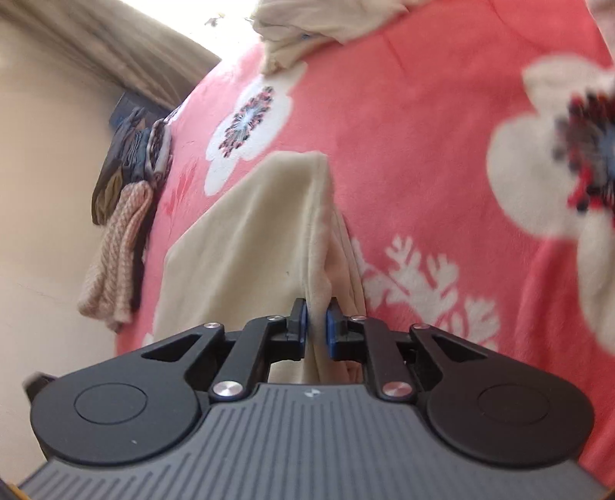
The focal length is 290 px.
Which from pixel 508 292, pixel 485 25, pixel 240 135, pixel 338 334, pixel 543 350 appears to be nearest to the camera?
pixel 338 334

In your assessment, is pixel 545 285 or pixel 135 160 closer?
pixel 545 285

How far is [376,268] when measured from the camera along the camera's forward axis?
21.8 cm

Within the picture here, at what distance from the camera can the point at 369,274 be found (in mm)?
220

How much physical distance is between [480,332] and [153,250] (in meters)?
0.578

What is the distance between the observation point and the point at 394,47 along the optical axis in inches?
11.19

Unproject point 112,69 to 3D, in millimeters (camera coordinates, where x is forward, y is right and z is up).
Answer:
(1184, -1250, 1062)

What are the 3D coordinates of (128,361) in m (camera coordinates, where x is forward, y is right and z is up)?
(0.059, -0.050, -0.032)

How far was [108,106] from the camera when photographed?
1.454 m

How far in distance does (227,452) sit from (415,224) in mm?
199

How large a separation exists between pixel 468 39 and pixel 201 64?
67.49 inches

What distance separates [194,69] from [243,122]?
1438mm

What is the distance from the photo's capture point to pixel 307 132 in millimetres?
330

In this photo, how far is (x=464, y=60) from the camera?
21.7cm

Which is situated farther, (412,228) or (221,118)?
(221,118)

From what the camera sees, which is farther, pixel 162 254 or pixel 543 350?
pixel 162 254

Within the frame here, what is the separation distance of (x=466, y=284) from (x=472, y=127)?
0.129 m

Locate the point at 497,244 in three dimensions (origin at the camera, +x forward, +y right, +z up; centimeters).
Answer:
(16.5, 12.2, -0.1)

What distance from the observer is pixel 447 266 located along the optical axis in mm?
183

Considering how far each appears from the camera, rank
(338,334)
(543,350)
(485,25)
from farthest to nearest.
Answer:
(485,25), (543,350), (338,334)

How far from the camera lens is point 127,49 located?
1157 millimetres

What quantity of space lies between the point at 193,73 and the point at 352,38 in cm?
158.5

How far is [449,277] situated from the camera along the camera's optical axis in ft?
0.591
